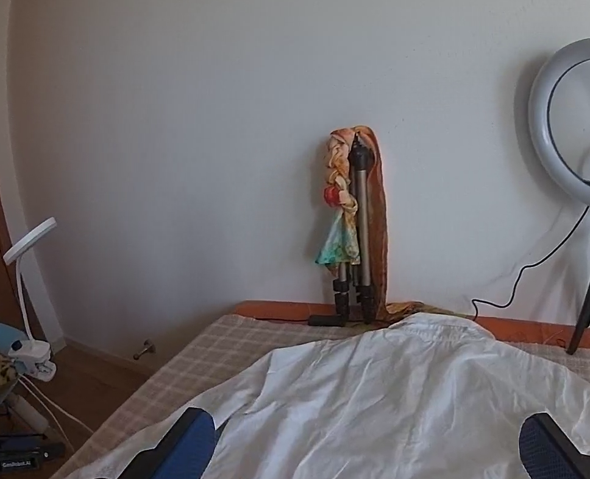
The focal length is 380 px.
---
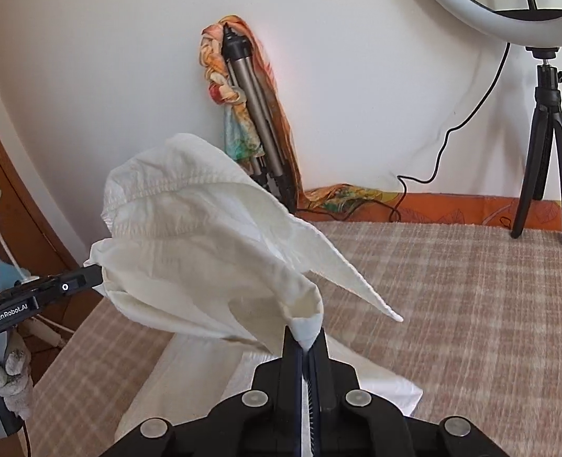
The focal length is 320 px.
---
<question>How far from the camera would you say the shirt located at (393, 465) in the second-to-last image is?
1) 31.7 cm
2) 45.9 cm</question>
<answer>1) 31.7 cm</answer>
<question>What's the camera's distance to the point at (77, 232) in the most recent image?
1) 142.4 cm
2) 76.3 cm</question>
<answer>1) 142.4 cm</answer>
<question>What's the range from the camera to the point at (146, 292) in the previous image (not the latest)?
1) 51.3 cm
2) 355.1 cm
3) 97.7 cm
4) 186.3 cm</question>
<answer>3) 97.7 cm</answer>
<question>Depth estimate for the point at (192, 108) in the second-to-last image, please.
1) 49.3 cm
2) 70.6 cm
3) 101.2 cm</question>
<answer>2) 70.6 cm</answer>
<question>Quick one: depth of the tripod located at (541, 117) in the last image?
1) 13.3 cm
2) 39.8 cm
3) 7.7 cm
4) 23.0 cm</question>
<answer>4) 23.0 cm</answer>
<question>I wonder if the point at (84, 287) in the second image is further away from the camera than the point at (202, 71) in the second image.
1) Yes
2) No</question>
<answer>2) No</answer>
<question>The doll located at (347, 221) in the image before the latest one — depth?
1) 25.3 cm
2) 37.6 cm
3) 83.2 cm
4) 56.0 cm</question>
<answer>4) 56.0 cm</answer>
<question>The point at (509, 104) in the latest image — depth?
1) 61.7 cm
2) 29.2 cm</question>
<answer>2) 29.2 cm</answer>
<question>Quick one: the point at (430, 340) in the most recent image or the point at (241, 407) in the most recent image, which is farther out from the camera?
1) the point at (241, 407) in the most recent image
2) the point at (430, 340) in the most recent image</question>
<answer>2) the point at (430, 340) in the most recent image</answer>
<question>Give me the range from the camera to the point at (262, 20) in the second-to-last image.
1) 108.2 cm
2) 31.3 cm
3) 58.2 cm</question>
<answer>3) 58.2 cm</answer>
